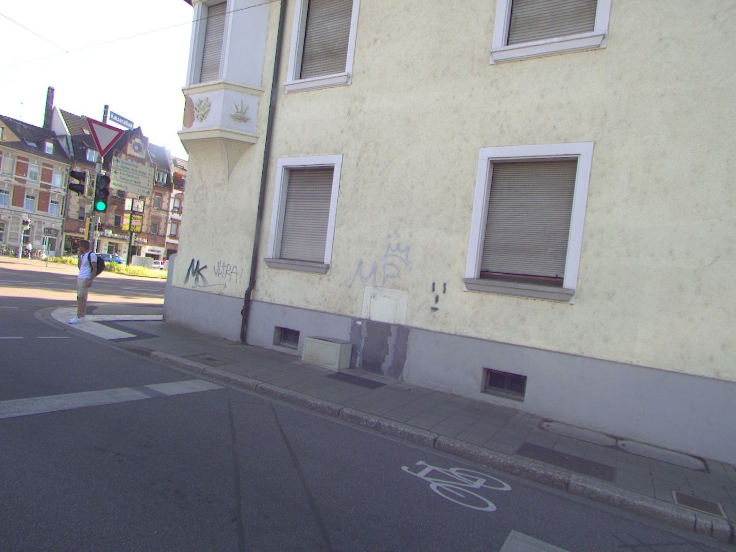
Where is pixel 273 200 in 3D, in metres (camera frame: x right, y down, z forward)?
(-1.86, -1.43, 8.92)

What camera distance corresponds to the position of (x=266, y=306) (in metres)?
8.75

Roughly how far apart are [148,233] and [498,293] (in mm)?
64989

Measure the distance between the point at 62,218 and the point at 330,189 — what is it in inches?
2274

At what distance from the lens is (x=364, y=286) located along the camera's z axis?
25.5 ft

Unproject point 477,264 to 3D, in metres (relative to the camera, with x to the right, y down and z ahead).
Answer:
(1.64, -0.17, 6.85)

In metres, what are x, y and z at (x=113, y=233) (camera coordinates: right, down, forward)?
(-32.63, -5.26, 57.59)

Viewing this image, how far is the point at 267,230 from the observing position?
8969 millimetres

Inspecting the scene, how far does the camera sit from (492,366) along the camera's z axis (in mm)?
6526

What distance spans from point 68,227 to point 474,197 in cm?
6078

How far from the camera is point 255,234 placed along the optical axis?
912 cm

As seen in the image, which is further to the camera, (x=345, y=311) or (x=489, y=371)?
(x=345, y=311)

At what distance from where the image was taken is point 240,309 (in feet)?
29.8

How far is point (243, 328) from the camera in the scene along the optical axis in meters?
8.79

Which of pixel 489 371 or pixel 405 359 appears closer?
pixel 489 371

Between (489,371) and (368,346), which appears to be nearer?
(489,371)

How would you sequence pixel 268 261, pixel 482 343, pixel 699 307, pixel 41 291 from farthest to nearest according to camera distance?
pixel 41 291 → pixel 268 261 → pixel 482 343 → pixel 699 307

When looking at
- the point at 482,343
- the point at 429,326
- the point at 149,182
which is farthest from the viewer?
the point at 149,182

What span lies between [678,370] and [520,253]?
2374mm

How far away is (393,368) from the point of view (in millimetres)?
7274

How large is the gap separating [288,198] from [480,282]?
4.26 meters

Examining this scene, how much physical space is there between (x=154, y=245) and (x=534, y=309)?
219 ft

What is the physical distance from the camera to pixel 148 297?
712 inches
